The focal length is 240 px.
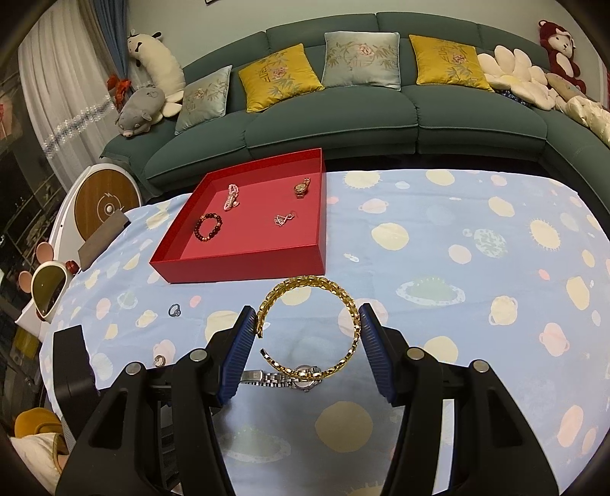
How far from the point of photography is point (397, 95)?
76.4 centimetres

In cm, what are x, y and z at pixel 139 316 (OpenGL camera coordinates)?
(-25.0, -10.4, -28.0)

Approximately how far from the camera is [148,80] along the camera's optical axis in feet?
4.189

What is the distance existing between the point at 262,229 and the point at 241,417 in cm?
25.4

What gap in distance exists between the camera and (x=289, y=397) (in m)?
0.176

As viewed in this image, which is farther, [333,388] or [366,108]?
[366,108]

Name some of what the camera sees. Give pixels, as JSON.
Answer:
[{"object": "gold bracelet", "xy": [311, 324]}, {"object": "pearl bracelet", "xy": [231, 197]}]

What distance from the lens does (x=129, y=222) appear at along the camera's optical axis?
515 mm

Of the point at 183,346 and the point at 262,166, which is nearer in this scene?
the point at 183,346

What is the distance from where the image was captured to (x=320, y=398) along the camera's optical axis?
171 mm

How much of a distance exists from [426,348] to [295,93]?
1219mm

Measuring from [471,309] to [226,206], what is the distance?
40.6 cm

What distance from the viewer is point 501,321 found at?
164 mm

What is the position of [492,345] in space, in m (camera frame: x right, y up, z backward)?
(0.174, -0.092, -0.152)

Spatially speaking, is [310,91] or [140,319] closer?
[140,319]

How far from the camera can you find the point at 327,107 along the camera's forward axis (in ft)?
2.671

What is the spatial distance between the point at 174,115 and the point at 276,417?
5.620ft

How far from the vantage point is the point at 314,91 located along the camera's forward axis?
1.009 metres
